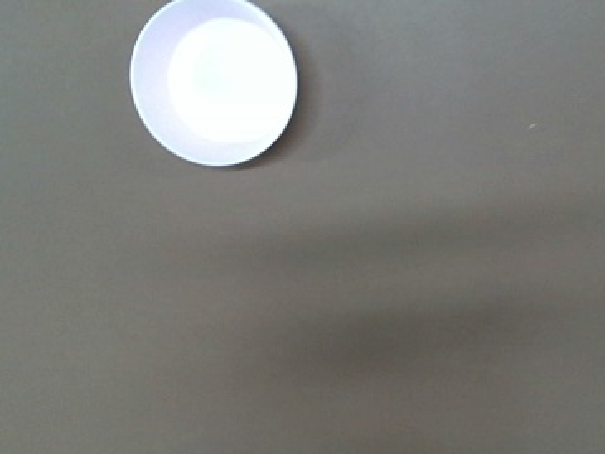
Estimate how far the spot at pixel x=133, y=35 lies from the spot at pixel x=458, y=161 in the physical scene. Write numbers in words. twenty-seven centimetres
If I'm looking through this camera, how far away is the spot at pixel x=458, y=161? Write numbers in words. forty-nine centimetres
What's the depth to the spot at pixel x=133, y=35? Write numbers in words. fifty-one centimetres
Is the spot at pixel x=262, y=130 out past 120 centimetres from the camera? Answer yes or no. no
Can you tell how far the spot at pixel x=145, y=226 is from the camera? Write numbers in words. fifty-four centimetres
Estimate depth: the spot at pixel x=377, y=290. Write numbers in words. fifty-three centimetres
